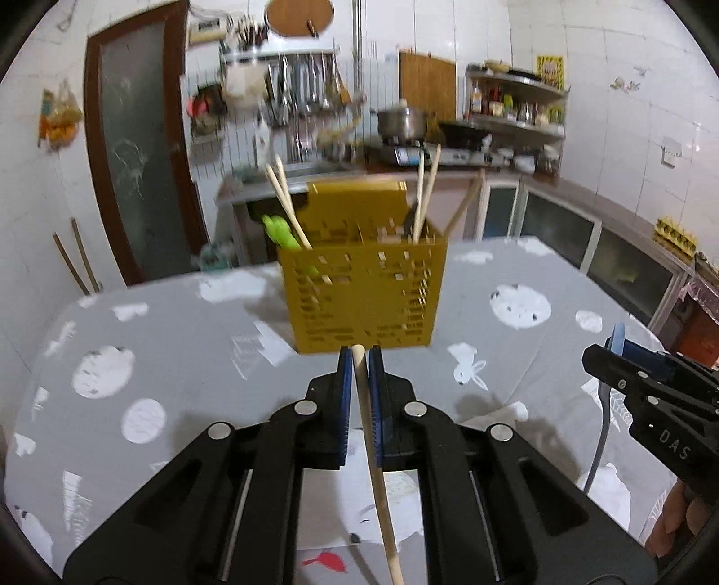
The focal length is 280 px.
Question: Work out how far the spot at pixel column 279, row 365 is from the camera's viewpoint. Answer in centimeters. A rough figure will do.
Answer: 28

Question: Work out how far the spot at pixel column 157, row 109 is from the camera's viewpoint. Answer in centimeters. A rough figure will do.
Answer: 91

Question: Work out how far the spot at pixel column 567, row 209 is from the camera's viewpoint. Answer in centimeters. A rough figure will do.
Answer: 108

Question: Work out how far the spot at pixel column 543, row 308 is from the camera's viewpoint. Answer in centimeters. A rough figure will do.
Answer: 35

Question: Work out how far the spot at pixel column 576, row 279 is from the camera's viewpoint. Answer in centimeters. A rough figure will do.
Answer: 41

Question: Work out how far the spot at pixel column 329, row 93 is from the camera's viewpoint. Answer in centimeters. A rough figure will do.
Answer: 118

